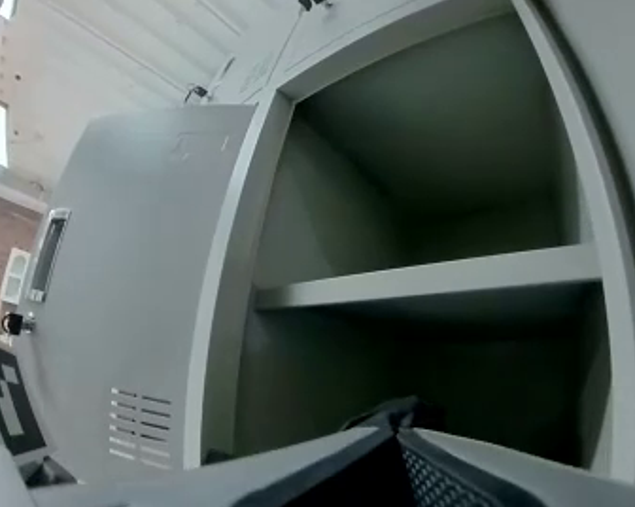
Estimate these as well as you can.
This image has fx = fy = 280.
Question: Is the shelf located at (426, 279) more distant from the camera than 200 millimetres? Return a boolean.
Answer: False

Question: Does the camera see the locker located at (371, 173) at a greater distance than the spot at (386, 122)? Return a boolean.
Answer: True

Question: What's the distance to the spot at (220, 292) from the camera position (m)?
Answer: About 0.231 metres.

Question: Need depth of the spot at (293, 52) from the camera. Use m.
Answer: 0.333 metres, roughly.

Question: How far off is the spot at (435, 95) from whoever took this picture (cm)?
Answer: Depth: 28.4 centimetres.

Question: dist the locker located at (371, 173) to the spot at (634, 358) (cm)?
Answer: Straight line: 42.7 centimetres.

